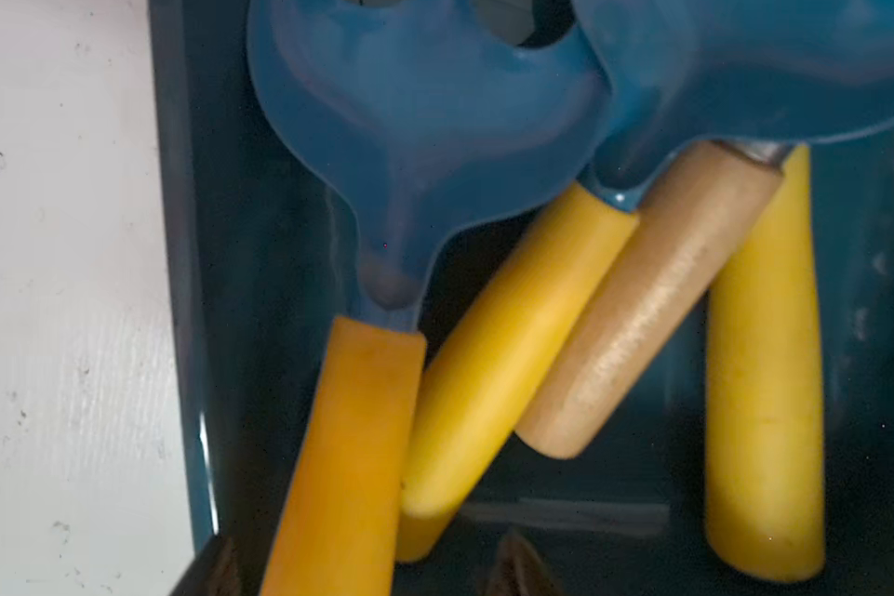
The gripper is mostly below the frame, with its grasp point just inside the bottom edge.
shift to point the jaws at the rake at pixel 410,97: right 9mm; up 55mm
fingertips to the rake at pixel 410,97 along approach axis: 51mm
